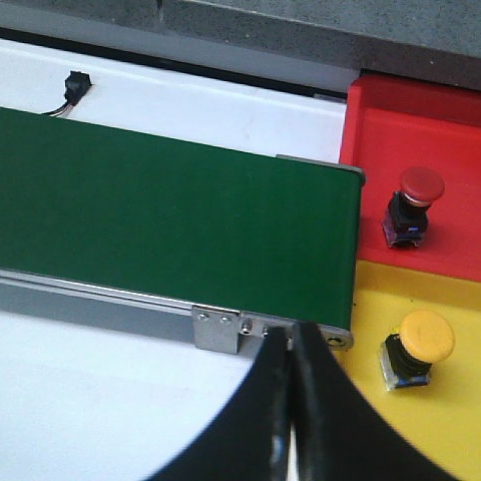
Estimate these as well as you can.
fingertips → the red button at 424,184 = 0.320 meters.
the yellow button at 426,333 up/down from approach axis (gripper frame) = 0.113 meters down.
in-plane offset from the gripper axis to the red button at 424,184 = 0.106 meters right; 0.039 meters down.
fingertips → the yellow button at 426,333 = 0.239 meters.
